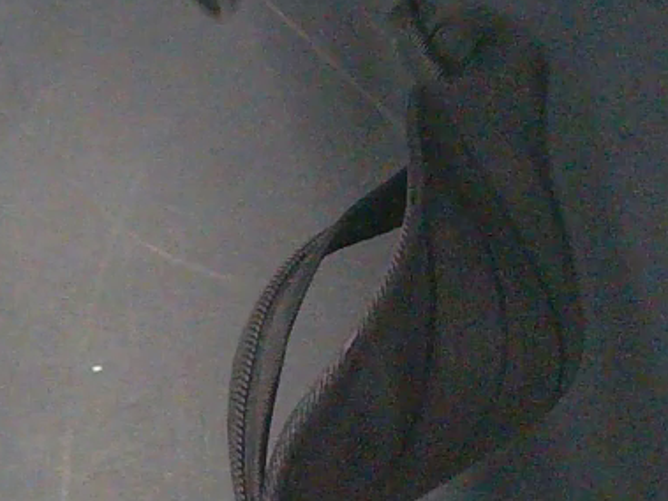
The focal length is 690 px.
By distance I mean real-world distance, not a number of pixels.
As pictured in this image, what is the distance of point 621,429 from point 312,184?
118 millimetres

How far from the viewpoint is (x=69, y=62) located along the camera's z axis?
9.37 inches

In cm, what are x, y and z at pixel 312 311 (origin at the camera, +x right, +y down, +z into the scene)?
(-0.7, 1.9, 21.7)

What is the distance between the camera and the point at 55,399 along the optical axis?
0.21 meters

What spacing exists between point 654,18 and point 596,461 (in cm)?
13.8

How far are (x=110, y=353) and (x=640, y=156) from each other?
0.18 m

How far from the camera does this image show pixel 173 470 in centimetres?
20.6

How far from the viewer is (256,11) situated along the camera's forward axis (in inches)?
9.45

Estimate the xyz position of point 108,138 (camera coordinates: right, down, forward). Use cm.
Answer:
(-7.7, -3.8, 23.1)

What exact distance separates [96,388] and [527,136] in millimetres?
157

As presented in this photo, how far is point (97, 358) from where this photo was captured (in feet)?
0.70

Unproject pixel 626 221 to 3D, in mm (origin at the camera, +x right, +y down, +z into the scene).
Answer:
(87, -8, 221)

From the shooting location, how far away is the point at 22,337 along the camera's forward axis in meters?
0.22

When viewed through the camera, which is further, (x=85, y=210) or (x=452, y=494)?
(x=85, y=210)

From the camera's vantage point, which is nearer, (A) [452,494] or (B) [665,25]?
(A) [452,494]

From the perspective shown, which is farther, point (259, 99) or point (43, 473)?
point (259, 99)

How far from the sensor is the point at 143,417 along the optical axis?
0.21 meters

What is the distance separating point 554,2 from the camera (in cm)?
23.8

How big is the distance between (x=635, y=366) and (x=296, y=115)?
129mm

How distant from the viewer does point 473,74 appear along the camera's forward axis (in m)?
0.23

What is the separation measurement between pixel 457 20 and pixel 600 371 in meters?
0.12
